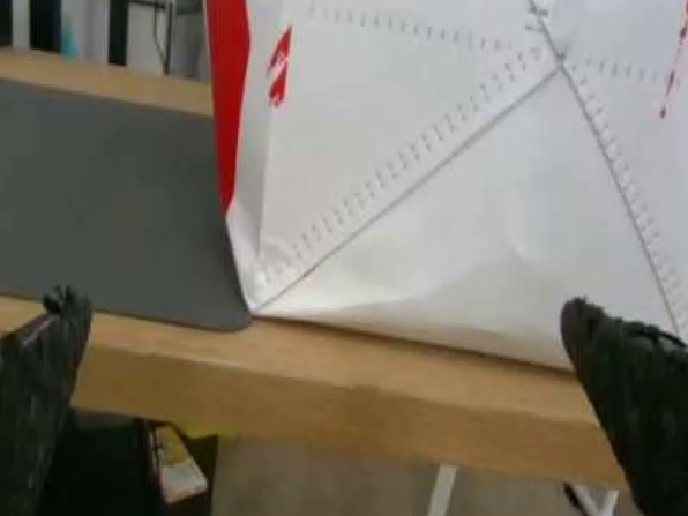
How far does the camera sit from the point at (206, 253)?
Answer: 28.0 centimetres
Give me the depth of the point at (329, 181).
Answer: 22.4 centimetres
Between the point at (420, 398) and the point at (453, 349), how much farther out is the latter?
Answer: 3.2 centimetres
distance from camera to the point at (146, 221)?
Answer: 30.2 centimetres
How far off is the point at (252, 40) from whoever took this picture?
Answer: 22.9 centimetres
